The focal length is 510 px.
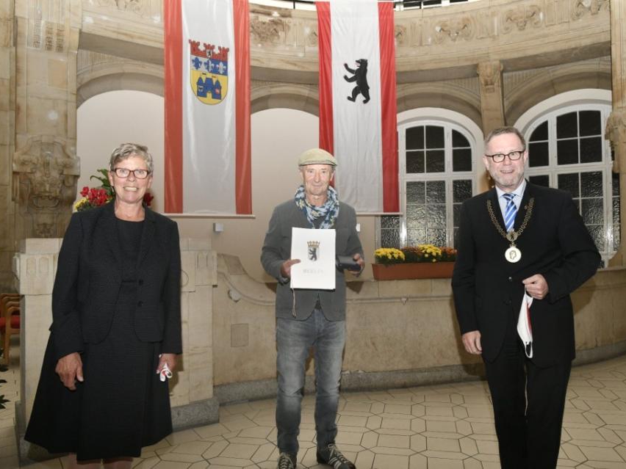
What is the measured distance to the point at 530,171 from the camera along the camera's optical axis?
31.0ft

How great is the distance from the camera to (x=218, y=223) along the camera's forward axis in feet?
30.7

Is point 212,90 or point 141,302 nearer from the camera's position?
point 141,302

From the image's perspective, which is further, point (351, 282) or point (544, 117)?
point (544, 117)

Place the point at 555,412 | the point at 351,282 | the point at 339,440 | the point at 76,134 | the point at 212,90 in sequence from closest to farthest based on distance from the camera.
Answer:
the point at 555,412
the point at 339,440
the point at 351,282
the point at 212,90
the point at 76,134

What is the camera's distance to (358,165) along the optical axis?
6591mm

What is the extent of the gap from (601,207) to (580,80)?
2238 millimetres

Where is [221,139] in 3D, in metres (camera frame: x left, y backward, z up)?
(1.12, -6.29, 1.17)

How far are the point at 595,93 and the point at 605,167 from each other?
1.31m

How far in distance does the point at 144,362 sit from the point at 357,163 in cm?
490

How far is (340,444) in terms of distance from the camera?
341 centimetres

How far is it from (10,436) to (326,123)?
475 centimetres

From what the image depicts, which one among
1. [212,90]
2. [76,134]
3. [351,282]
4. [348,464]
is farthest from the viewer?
[76,134]

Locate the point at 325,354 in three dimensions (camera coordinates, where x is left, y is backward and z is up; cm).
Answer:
(-7, -281, -66)

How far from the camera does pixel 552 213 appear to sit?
81.7 inches

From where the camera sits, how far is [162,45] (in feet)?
26.5

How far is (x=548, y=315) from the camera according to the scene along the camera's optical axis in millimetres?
2008

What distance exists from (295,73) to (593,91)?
17.1 feet

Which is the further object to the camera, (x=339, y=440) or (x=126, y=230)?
(x=339, y=440)

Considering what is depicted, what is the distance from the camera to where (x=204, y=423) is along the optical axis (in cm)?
385

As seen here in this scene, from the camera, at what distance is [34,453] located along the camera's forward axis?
325 cm

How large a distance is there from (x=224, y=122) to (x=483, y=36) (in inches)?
198

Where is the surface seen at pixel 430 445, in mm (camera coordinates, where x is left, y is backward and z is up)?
(-787, -3394, -1406)
